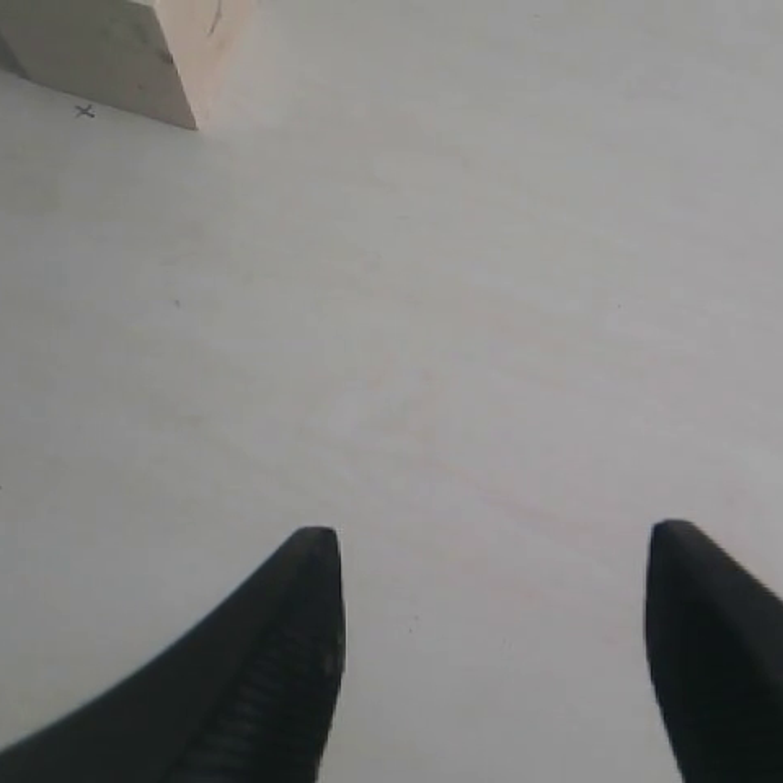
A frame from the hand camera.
required lateral move for the large pale cube seen at <149, 57> = Left
wrist frame vert delta from the gripper axis to the large pale cube seen at <149, 57> = 74 millimetres up
TCP to the large pale cube seen at <149, 57> along tool axis = 254 millimetres
